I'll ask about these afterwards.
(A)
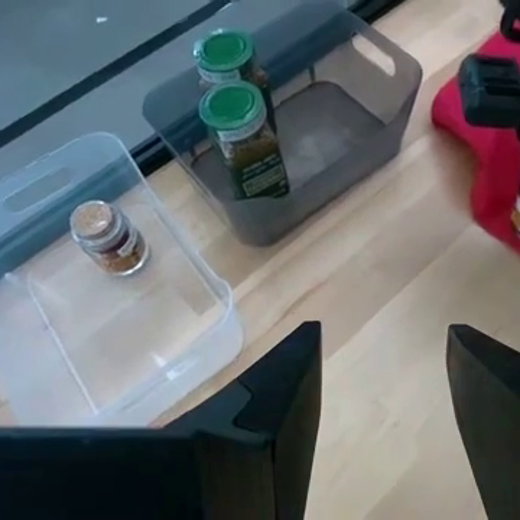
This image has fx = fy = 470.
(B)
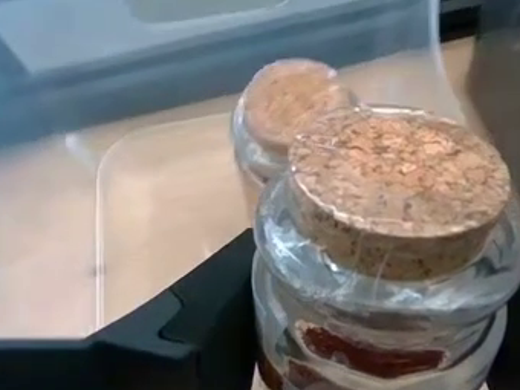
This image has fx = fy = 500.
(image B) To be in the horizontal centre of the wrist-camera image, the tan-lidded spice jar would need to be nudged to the left.
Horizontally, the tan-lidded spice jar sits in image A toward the left.
